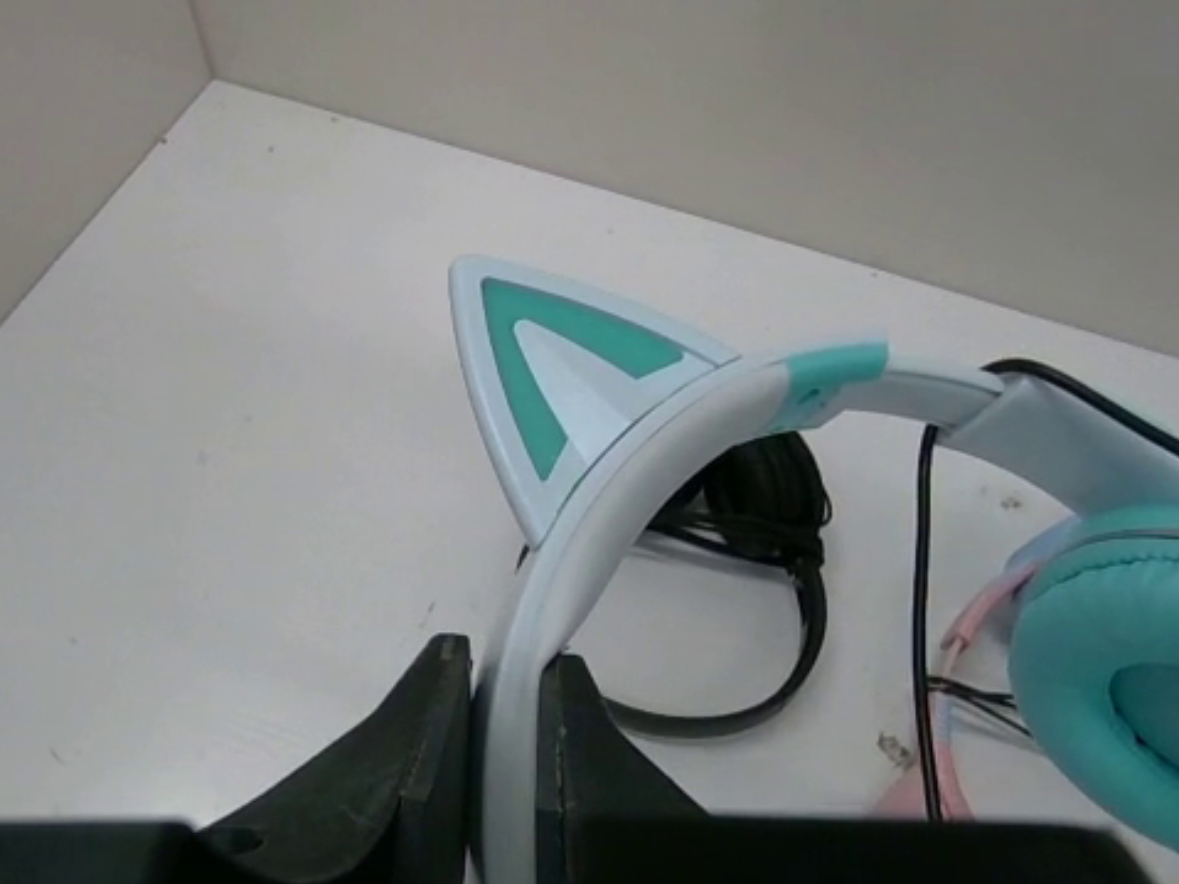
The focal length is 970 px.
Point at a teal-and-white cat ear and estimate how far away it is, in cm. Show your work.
Location: (572, 363)
Opposite edges: (458, 262), (620, 435)
Size in pixels = sqrt((620 - 458)^2 + (435 - 262)^2) = 237 px
Actual size ≈ 4.0 cm
Depth = focal length * actual size / size in pixels = 970 * 4.0 / 237 = 16.4 cm
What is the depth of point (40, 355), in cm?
54.4
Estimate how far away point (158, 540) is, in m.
0.491
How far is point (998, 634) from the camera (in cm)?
47.4
